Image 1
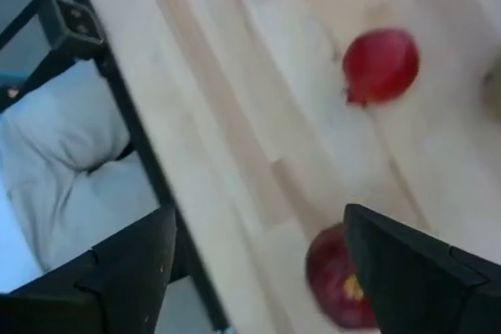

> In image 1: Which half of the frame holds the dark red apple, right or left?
right
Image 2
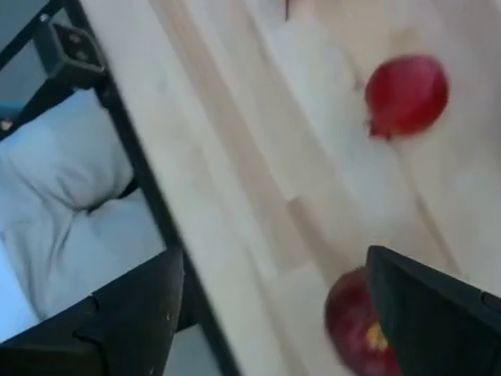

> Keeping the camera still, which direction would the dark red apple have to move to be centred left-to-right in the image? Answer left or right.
left
